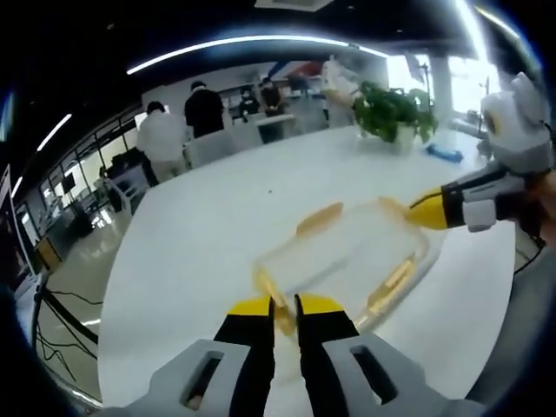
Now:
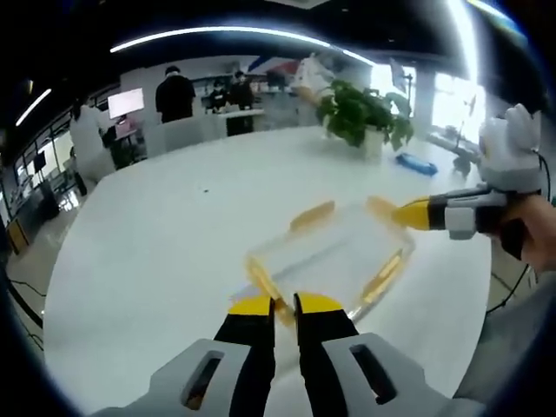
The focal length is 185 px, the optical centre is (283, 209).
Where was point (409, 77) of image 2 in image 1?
[424, 66]
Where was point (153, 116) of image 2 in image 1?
[184, 132]
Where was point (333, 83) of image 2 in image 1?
[361, 85]
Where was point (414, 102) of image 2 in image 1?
[433, 90]
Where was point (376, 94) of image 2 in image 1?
[401, 92]
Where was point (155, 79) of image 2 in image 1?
[180, 95]
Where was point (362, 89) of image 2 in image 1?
[388, 88]
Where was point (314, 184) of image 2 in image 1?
[363, 179]
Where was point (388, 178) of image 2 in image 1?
[422, 168]
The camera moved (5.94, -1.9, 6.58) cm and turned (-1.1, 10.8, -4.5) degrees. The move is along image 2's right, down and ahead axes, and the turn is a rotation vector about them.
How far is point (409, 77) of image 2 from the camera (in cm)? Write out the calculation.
In image 1: (424, 66)
Lens distortion: too large to triangulate
Estimated depth ≈ 125.1 cm
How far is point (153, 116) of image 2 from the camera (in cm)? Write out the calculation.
In image 1: (184, 132)
Lens distortion: too large to triangulate
Estimated depth ≈ 222.8 cm
